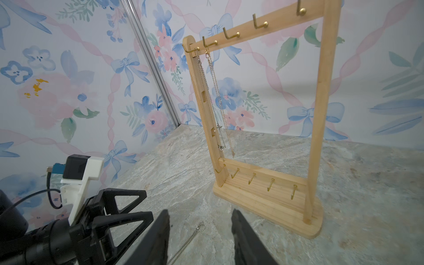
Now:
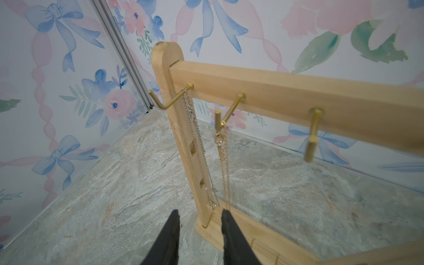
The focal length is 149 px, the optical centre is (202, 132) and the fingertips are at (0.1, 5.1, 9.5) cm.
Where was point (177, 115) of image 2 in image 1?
[194, 71]
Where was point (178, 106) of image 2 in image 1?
[194, 64]
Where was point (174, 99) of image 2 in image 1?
[192, 59]
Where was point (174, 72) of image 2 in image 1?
[192, 45]
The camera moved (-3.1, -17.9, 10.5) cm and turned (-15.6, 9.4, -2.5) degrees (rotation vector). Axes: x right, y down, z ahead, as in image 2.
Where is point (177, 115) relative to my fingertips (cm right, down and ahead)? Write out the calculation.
Same point in image 1: (194, 71)
Lens distortion: small
Corrected for the turn = (194, 71) rotated by (15.6, -9.4, 2.5) degrees = (169, 13)
Parallax in y = 13 − 115 = -102 px
Pixels from centre = 13 − 132 = -119 px
Depth = (focal length × move down − pixels from centre × move ahead) / parallax = (149 × (-17.9) − (-119) × 10.5) / (-102) = (-2667.1 − (-1249.5)) / (-102) = -1417.6 / (-102) = 13.9 cm
Right of the camera = (x − centre x) × depth / focal length = (177 − 202) × 13.9 / 149 = -2.3 cm
Down from the camera = (y − centre y) × depth / focal length = (115 − 132) × 13.9 / 149 = -1.6 cm
Offset = (right, down, depth) − fingertips = (-2.3, -1.6, 13.9) − (0.1, 5.1, 9.5) = (-2.4, -6.7, 4.4) cm
If I closed now, would that point be between the fingertips? no
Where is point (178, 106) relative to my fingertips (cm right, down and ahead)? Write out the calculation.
Same point in image 1: (194, 64)
Lens distortion: small, but non-square pixels can throw off triangulation
Depth by eye ≈ 13.5 cm
Right of the camera ≈ -2.2 cm
Down from the camera ≈ -2.2 cm
Offset = (right, down, depth) − fingertips = (-2.2, -2.2, 13.5) − (0.1, 5.1, 9.5) = (-2.3, -7.3, 4.0) cm
If I closed now, would that point be between the fingertips? no
